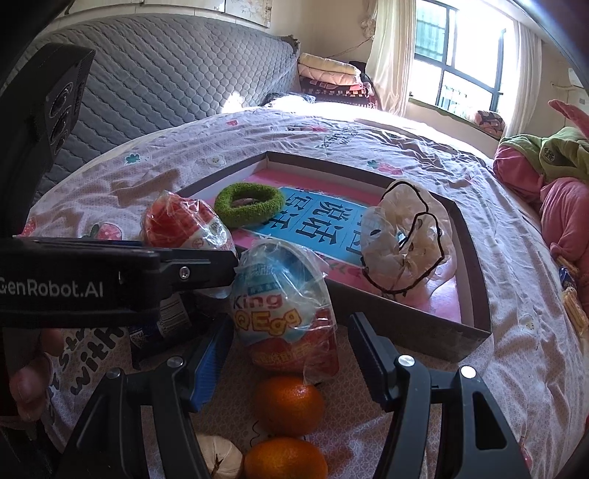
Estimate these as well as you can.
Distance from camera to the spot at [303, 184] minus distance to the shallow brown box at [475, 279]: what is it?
around 16.1 centimetres
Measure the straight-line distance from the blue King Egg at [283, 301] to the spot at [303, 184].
around 24.7 centimetres
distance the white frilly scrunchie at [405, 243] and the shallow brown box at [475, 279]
around 7.6 centimetres
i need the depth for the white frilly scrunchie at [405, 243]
around 16.7 centimetres
